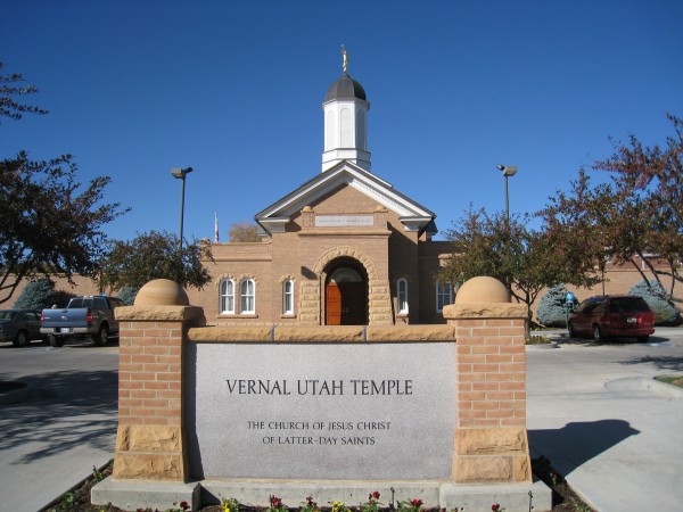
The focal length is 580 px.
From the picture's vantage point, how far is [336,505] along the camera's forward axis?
494cm

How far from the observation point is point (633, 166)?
11367mm

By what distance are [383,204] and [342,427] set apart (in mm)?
21857

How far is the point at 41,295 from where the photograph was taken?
33406mm

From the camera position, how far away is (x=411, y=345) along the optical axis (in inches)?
213

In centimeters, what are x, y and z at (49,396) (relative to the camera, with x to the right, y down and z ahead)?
(-547, 264, 1088)

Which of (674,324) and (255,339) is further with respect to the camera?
(674,324)

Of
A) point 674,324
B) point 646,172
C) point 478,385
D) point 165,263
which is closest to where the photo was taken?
point 478,385

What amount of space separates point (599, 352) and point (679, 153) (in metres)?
9.09

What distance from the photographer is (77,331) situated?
2273cm

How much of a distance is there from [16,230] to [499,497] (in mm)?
9525

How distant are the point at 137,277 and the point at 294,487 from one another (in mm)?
18040

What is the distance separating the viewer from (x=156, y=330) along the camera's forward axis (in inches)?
213

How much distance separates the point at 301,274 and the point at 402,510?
64.7 feet

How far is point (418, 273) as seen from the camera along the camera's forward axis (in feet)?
89.1

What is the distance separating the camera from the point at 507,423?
5215mm

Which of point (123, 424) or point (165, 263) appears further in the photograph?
point (165, 263)

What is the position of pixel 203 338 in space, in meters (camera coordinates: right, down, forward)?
(-1.31, 0.78, 5.48)

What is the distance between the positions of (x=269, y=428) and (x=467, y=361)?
195cm

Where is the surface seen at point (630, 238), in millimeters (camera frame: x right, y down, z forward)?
(5398, -330, 10859)

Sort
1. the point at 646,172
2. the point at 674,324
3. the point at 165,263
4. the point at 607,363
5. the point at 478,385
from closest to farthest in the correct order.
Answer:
the point at 478,385, the point at 646,172, the point at 607,363, the point at 165,263, the point at 674,324

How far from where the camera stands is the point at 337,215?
81.9 feet

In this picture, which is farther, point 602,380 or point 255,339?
point 602,380
